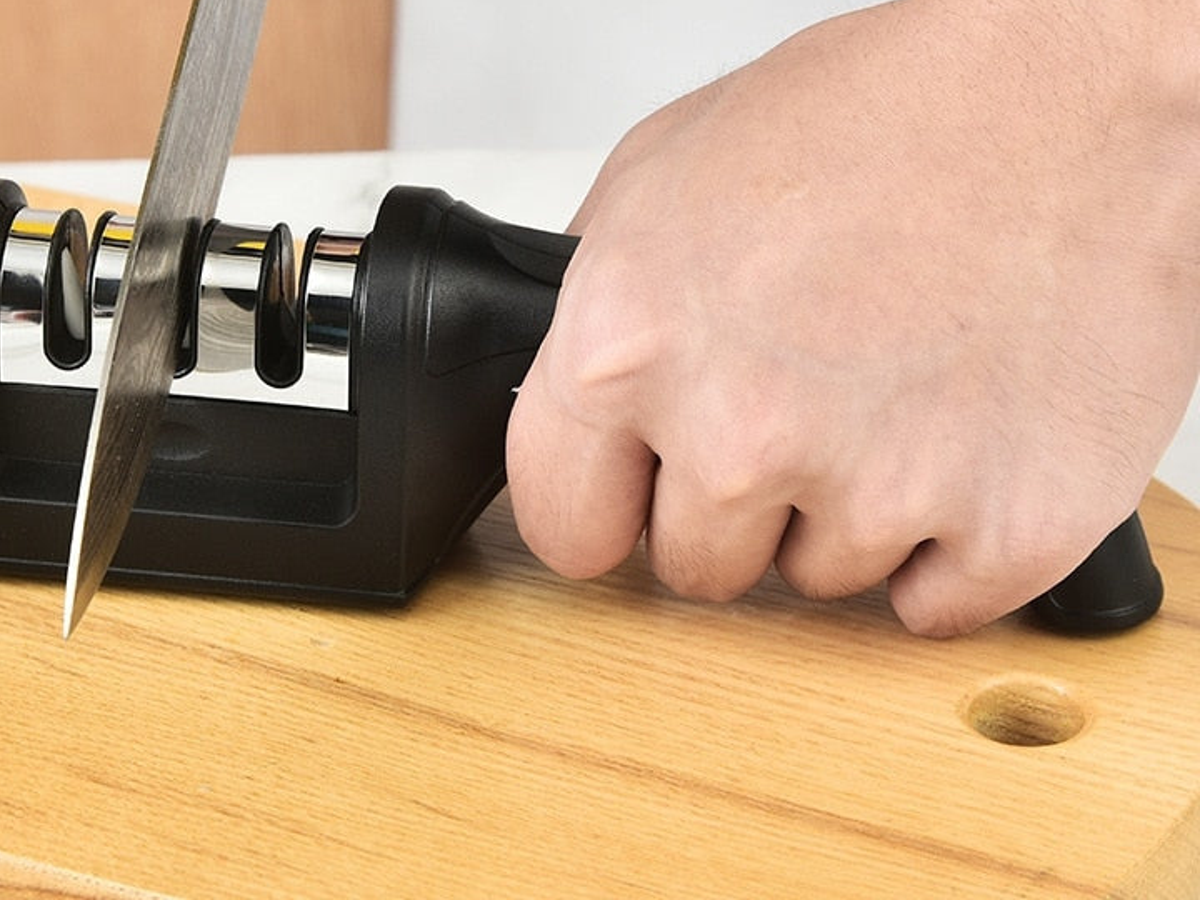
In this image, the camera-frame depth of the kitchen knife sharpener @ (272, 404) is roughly 19.4 in.
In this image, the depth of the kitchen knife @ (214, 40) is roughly 19.6 in.
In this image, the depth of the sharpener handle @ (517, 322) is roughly 19.3 in.
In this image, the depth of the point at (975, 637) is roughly 19.6 in.
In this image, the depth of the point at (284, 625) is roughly 19.4 in.
